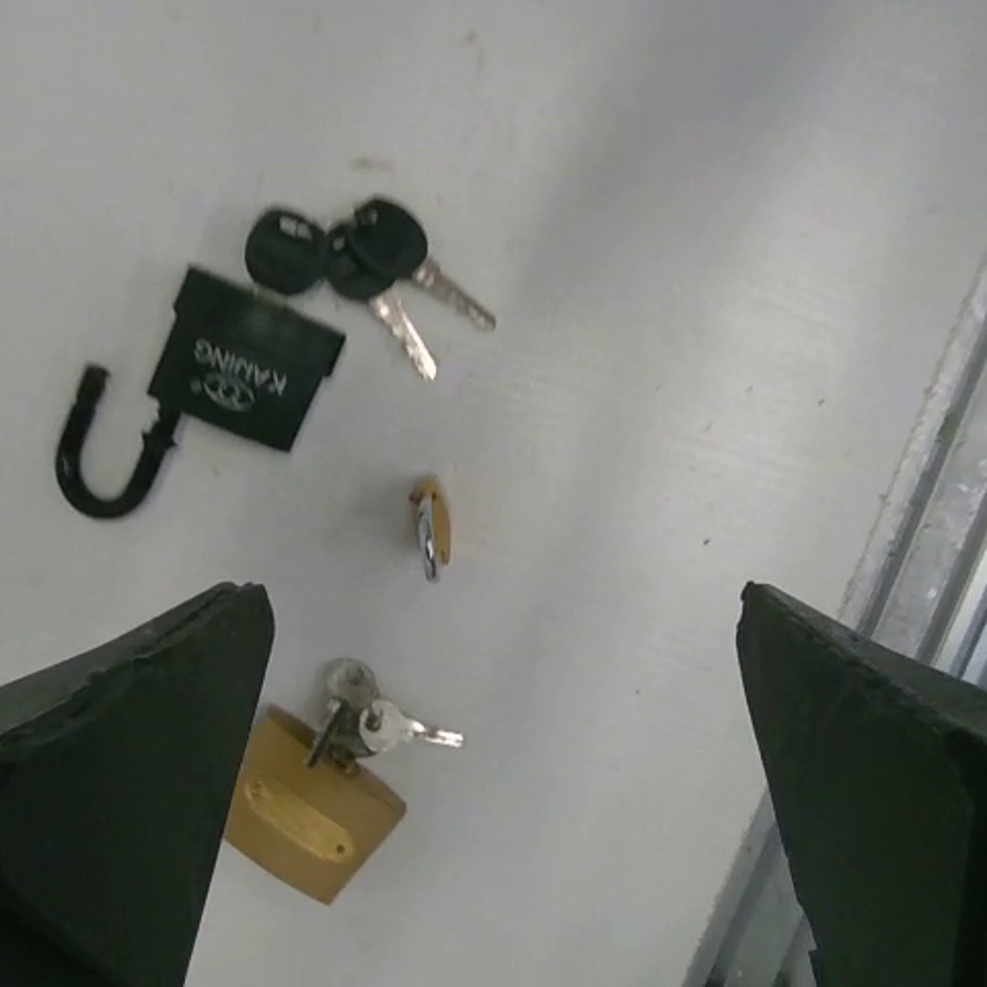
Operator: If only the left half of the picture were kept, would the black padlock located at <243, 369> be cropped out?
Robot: No.
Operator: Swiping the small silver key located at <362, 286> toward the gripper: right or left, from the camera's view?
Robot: Right.
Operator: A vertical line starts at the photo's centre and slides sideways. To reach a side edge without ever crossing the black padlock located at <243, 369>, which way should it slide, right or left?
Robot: Right.
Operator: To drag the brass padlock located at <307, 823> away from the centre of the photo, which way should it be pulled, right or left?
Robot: Left.
